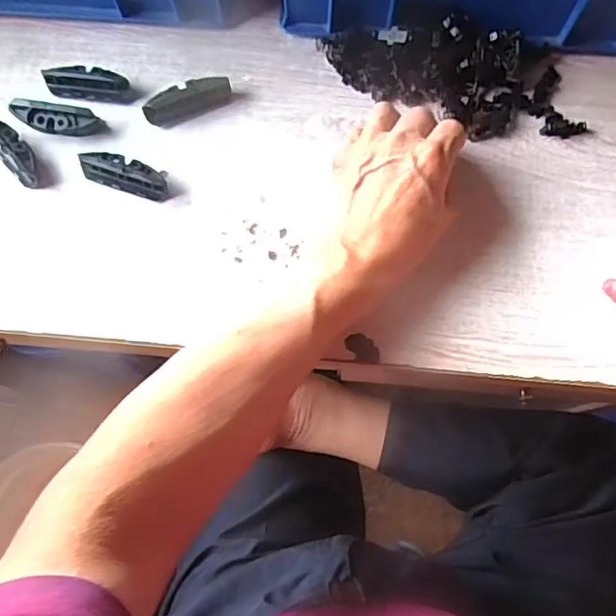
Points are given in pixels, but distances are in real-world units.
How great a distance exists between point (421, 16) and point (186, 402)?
37.3 cm

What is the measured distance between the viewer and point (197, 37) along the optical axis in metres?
0.467

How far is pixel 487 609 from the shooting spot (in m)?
0.544

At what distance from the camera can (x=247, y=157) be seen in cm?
43.6

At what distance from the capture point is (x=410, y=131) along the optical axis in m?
0.362

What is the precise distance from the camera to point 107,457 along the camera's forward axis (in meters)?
0.282

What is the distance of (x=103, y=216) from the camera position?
41.7cm

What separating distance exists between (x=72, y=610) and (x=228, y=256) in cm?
24.9

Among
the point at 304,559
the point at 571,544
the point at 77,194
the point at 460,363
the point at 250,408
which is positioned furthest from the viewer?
the point at 571,544

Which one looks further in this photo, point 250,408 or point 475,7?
point 475,7

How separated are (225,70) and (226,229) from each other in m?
0.147

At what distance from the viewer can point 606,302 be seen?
0.394 m

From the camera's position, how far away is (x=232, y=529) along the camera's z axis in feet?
1.675

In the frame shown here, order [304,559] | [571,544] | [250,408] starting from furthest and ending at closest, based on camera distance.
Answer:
1. [571,544]
2. [304,559]
3. [250,408]

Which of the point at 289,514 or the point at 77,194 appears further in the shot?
the point at 289,514

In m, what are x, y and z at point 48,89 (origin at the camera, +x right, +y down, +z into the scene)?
(-0.217, -0.183, 0.450)

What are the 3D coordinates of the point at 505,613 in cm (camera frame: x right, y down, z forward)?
(19.8, 30.5, 53.7)

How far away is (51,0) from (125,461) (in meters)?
0.400

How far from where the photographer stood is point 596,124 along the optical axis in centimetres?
44.0

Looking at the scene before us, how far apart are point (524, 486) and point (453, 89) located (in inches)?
14.96

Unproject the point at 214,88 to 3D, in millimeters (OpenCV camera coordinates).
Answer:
(-76, -179, 438)

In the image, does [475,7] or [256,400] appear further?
[475,7]

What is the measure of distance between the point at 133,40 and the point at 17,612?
43.6cm
